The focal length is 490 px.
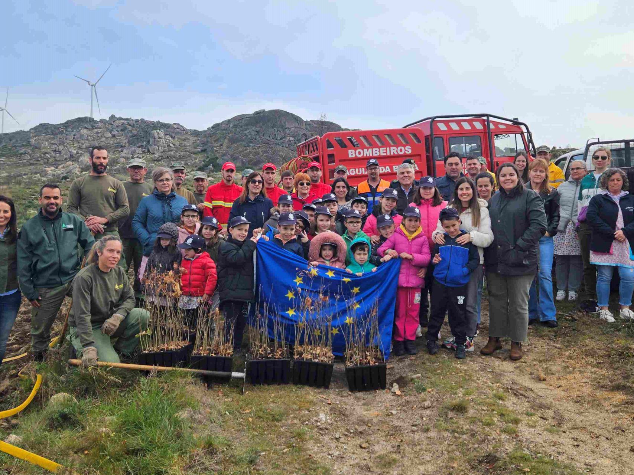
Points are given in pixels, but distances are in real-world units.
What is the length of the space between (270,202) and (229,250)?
153cm

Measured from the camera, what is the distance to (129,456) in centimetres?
368

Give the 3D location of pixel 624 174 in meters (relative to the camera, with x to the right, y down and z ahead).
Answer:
(4.19, -0.86, 6.62)

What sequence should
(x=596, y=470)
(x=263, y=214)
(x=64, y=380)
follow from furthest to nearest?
(x=263, y=214) > (x=64, y=380) > (x=596, y=470)

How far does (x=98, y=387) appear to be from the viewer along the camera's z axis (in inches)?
189

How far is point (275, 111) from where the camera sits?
2777 inches

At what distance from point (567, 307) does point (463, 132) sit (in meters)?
6.61

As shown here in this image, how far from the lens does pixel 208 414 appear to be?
4.34 m

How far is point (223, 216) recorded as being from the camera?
7.54 metres

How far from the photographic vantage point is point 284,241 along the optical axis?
614 cm

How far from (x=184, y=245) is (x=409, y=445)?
341cm

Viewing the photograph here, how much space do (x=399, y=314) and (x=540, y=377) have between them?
170 centimetres

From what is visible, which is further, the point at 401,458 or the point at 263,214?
the point at 263,214

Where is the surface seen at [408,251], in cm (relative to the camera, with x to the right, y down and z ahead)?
(112, 17, 593)

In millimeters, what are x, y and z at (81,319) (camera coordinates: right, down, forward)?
(-2479, 860, 5087)

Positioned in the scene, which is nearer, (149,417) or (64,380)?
(149,417)

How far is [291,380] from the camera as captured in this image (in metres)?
5.23

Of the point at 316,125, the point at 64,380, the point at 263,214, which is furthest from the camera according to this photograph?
the point at 316,125

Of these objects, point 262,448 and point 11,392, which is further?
point 11,392

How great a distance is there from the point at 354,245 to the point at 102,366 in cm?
312

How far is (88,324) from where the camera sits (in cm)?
510

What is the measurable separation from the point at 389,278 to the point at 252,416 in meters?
2.38

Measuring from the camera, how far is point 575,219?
7235mm
